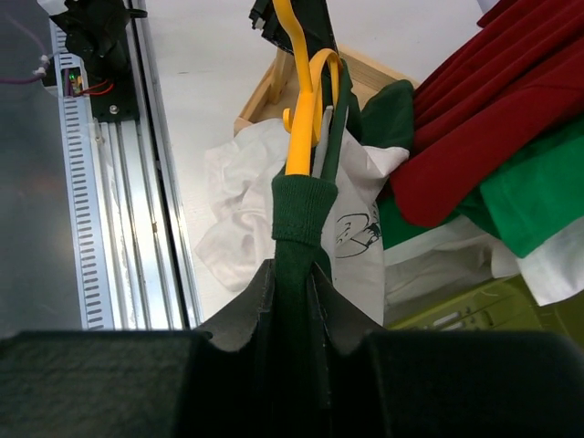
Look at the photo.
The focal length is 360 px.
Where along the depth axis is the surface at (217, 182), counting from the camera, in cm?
Around 56.8 centimeters.
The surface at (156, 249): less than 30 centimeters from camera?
no
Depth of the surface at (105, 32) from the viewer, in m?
The camera is 0.482 meters from the surface at (105, 32).
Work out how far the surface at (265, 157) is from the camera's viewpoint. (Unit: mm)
That's 519 millimeters.
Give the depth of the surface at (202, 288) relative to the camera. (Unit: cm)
It's 52.1 centimeters away.
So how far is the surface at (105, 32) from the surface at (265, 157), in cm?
Close to 27.4 centimeters.
